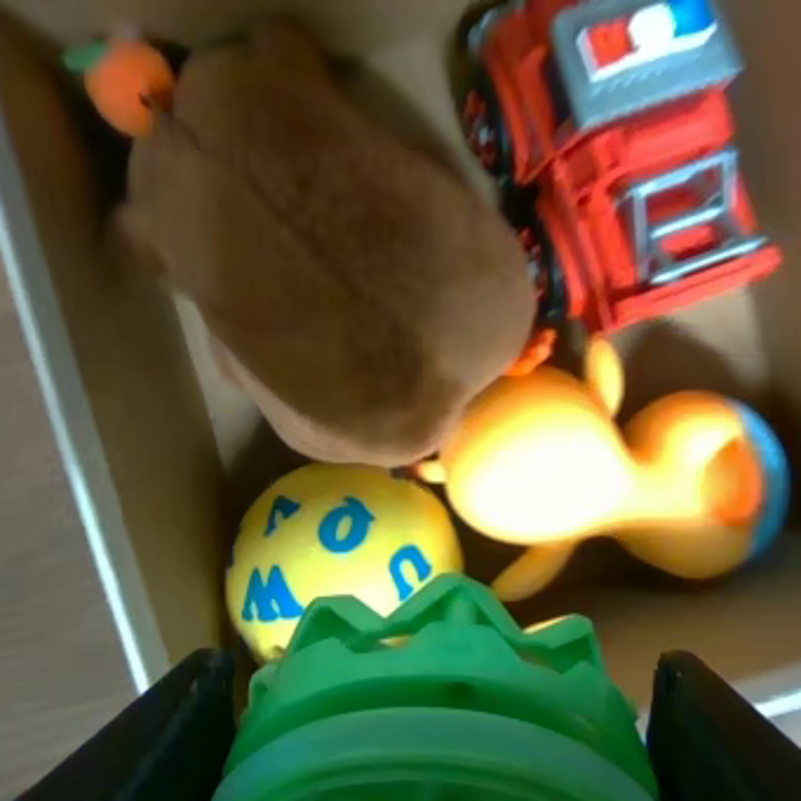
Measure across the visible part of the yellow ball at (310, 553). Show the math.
Real size: about 5.9 cm
Edge pixels: (226, 587), (438, 503)
Size in the image = sqrt((438 - 226)^2 + (587 - 503)^2) = 228 px
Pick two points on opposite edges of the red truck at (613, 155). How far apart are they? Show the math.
Real size: about 6.6 cm
Edge pixels: (498, 179), (730, 132)
Size in the image = sqrt((730 - 498)^2 + (179 - 132)^2) = 237 px
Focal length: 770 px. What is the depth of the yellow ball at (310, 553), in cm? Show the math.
Distance from the camera = focal length * real size / size in the image = 770 * 5.9 / 228 = 19.9 cm
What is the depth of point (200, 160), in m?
0.165
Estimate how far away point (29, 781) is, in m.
0.253
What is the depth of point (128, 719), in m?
0.073
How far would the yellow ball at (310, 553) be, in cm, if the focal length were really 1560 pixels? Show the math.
Distance from the camera = focal length * real size / size in the image = 1560 * 5.9 / 228 = 40.4 cm
